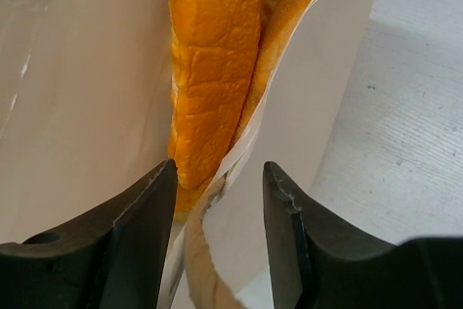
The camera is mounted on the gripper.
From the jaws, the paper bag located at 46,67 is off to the left as seen in the photo.
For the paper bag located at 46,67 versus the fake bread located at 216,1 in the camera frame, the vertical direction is down.
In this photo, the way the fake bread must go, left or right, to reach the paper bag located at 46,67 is left.
